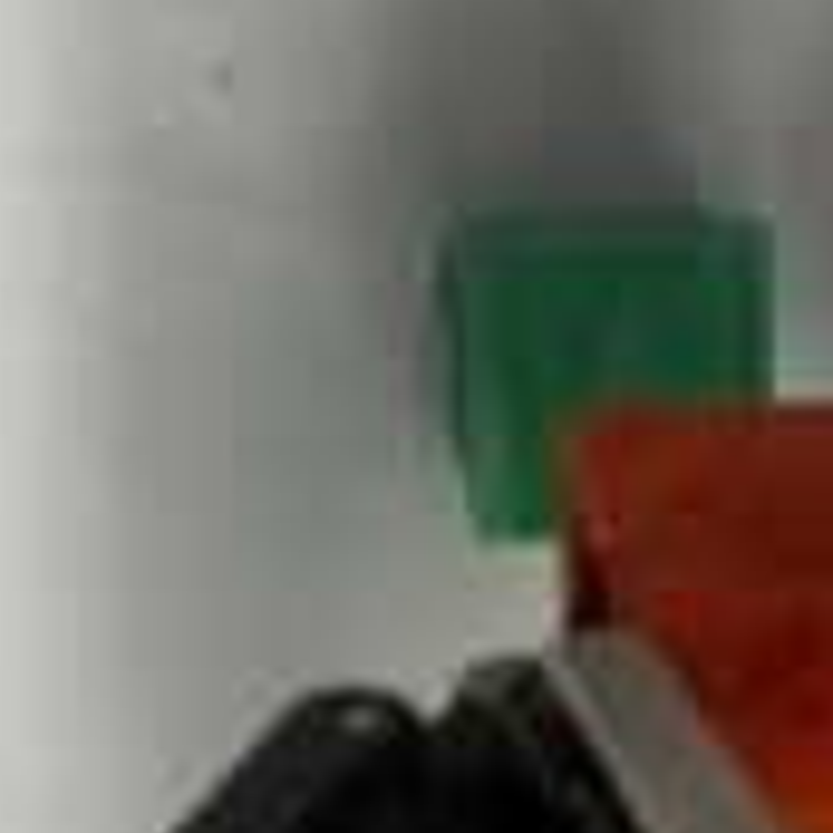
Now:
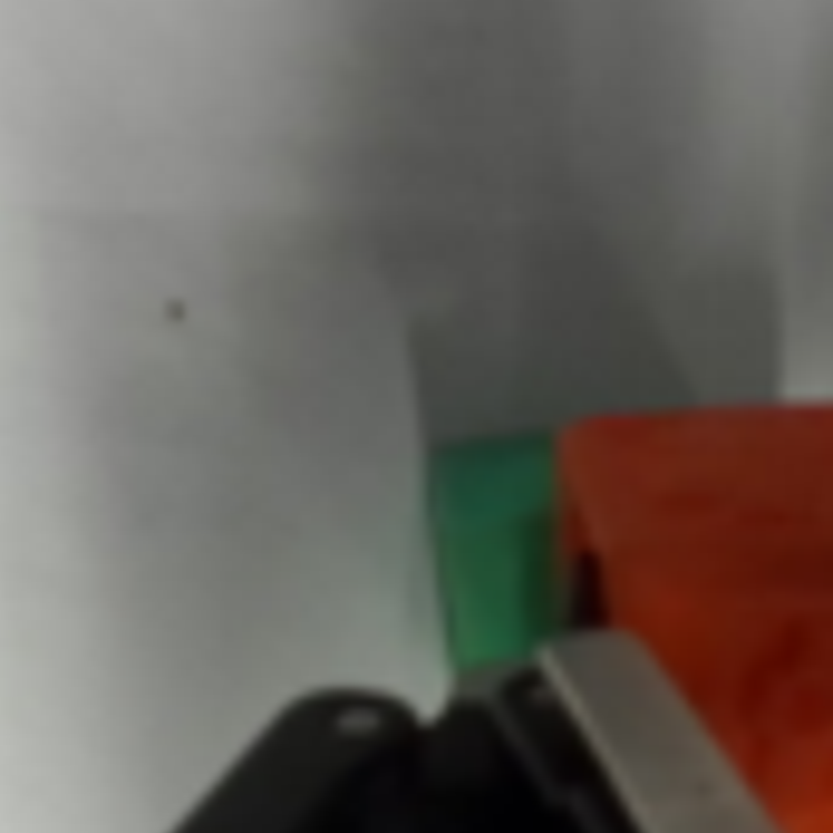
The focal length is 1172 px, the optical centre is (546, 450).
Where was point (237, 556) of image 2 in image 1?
[271, 324]
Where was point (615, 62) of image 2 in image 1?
out of view
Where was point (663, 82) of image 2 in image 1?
out of view
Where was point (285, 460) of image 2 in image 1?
[320, 236]
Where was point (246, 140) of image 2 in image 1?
out of view
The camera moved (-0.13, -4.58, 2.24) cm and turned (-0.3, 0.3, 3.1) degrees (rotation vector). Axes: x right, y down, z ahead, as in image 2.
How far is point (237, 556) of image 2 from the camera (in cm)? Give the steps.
Same point in image 1: (271, 324)
Lens distortion: small
Without the rotation = (271, 324) rotated by (0.3, -0.3, -3.1) degrees = (258, 333)
Shift in y = 333 - 556 = -223 px
Pixels from centre = 333 - 450 = -117 px
Depth = (focal length * move down - pixels from centre * move ahead) / shift = (1172 * (-4.58) - (-117) * 2.24) / (-223) = (-5367.76 - (-262.08)) / (-223) = -5105.68 / (-223) = 22.9 cm
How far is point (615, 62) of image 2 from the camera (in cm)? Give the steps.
Same point in image 1: out of view, so can't triangulate
Depth: about 21.8 cm
